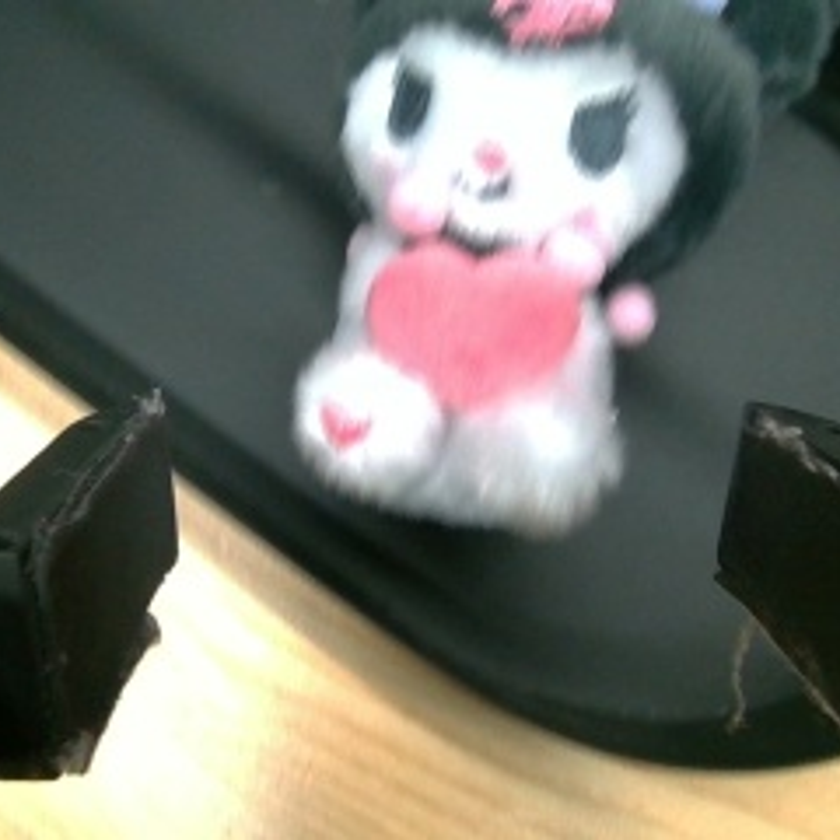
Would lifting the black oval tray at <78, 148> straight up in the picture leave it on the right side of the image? no
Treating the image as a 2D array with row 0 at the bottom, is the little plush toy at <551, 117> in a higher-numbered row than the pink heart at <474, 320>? yes
